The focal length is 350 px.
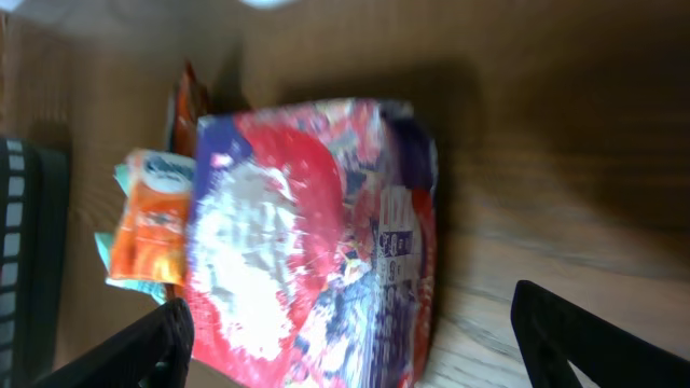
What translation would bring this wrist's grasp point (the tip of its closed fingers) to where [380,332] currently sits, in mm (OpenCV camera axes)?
(13, 12, 23)

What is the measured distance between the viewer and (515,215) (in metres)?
0.137

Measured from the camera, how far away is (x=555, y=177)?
0.130 m

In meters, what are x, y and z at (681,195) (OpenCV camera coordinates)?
(0.107, 0.001, 0.109)

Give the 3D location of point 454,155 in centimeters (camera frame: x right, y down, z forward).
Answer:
(4.9, -1.6, 15.2)

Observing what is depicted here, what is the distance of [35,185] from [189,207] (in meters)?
0.374

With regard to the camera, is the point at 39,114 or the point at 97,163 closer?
the point at 97,163

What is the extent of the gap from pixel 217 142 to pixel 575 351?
14.8 cm

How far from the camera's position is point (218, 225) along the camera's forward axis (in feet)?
0.473

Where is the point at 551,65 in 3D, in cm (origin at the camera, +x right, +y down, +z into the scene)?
(7.9, -4.8, 13.1)

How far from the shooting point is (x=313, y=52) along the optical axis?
0.666 feet

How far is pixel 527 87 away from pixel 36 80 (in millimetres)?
701

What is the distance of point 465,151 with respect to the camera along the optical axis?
150 mm

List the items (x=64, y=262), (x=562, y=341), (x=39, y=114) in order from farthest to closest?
1. (x=39, y=114)
2. (x=64, y=262)
3. (x=562, y=341)

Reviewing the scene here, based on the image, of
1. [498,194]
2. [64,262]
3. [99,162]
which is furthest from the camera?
[64,262]

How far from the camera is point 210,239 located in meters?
0.147

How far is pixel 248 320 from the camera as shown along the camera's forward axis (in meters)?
0.136

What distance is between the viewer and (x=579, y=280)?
0.408 feet

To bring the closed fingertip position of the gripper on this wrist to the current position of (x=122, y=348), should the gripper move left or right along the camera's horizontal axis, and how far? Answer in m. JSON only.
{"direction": "left", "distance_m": 0.043}

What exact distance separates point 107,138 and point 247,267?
0.341 m

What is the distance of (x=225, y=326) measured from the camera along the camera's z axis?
146 millimetres

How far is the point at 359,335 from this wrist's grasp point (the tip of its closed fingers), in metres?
0.023

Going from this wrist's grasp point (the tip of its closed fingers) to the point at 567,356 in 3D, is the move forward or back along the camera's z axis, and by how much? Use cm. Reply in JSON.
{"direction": "back", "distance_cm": 2.2}

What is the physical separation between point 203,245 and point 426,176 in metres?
0.100

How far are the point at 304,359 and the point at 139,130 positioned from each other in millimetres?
299

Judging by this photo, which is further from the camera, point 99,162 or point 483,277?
point 99,162

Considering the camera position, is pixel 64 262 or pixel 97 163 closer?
pixel 97 163
